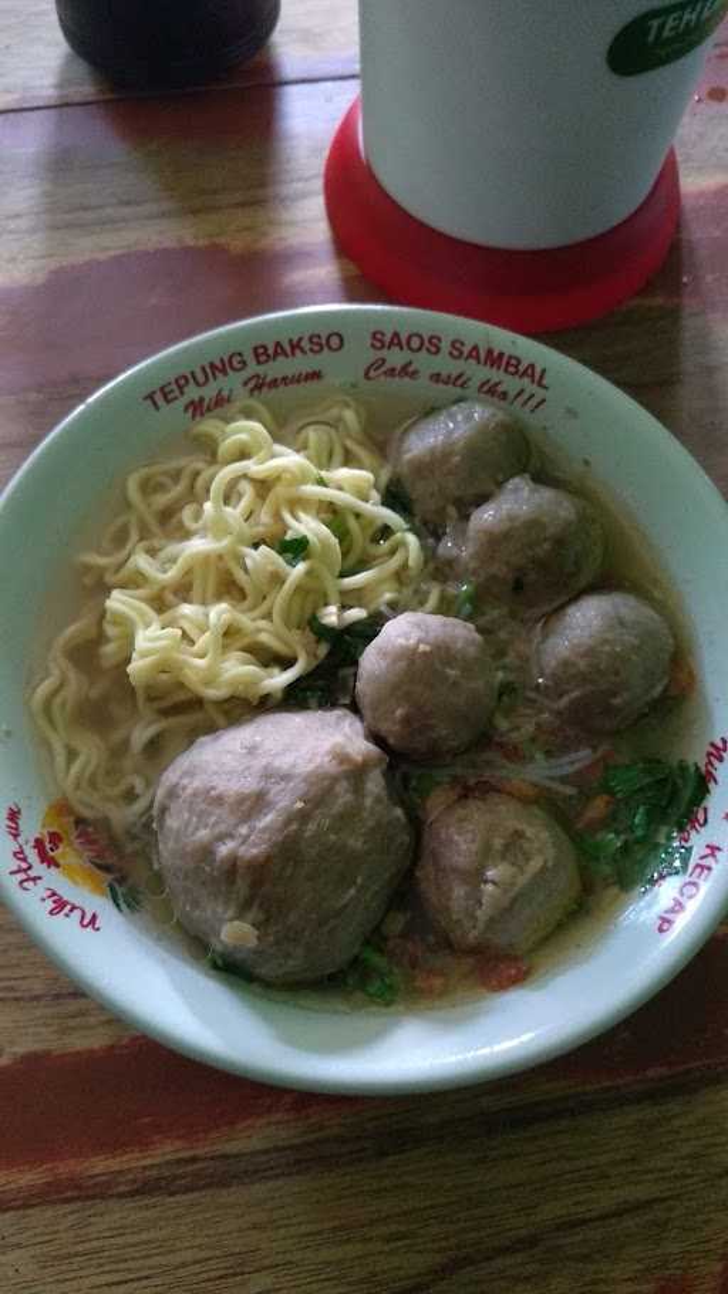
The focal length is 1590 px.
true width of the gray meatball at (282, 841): 6.1 cm
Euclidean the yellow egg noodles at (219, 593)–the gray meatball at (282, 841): 8.4 cm
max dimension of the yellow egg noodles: 11.9 cm
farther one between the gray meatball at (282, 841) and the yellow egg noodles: The yellow egg noodles
